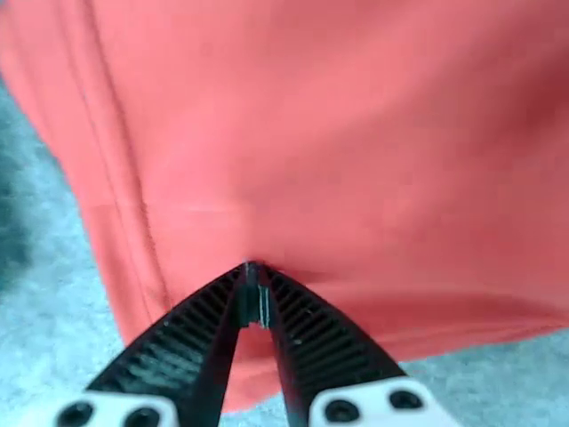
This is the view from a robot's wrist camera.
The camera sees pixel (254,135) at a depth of 118 mm.
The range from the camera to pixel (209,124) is 118 mm.
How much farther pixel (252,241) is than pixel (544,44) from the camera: 33 mm.
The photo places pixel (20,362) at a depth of 179 mm.
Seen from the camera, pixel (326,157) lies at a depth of 121 mm.
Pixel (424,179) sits 123 mm from the camera.
